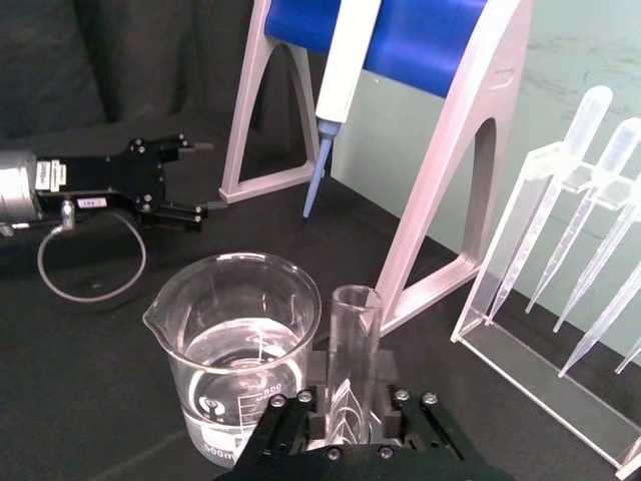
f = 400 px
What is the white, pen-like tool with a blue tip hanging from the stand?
It is a pipette.
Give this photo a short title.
Robot grippers at a lab bench
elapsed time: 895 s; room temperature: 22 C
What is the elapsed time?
895 s
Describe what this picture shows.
A black robot gripper is at a clear glass tube beside a beaker of clear liquid, with a pipette on a stand, a rack of plastic droppers and another robot gripper nearby.
Pick the farther one: the surface at (531, 343) or the test tube at pixel (353, 345).
Farther: the surface at (531, 343)
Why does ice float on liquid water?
Ice is less dense than liquid water because water expands as it freezes.
